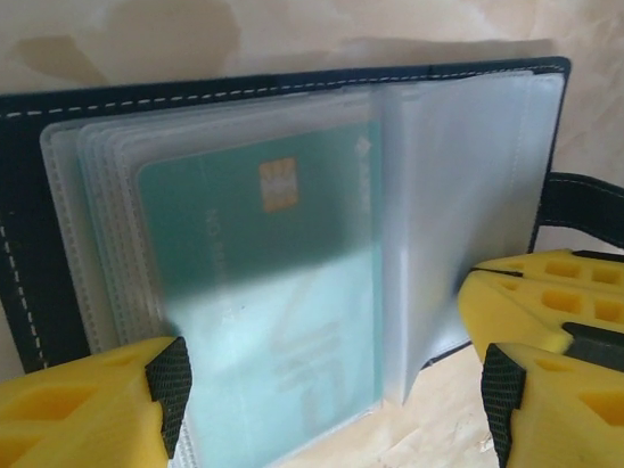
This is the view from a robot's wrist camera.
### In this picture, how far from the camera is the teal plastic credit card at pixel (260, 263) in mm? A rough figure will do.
The depth is 98 mm.

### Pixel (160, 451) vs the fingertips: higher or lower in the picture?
In the picture, pixel (160, 451) appears lower than the fingertips.

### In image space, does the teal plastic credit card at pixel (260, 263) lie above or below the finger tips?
The teal plastic credit card at pixel (260, 263) appears above the finger tips in the photo.

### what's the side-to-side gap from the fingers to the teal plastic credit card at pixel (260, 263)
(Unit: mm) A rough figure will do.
Just about 17 mm to the left.

